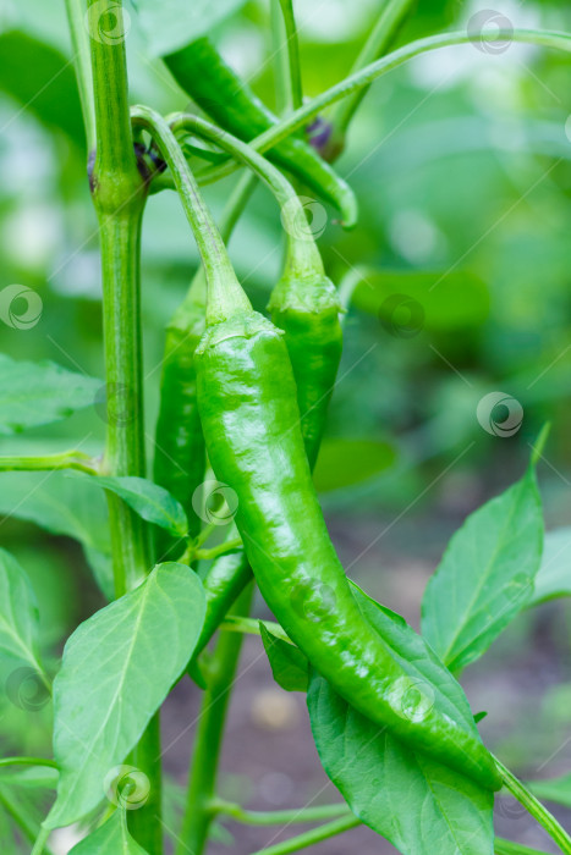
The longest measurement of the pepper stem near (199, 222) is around 4cm.
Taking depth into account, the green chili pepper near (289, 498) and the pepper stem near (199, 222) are 6cm apart.
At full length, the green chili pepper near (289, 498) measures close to 15cm.
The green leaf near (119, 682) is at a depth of 25cm.
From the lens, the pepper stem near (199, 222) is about 27cm away.
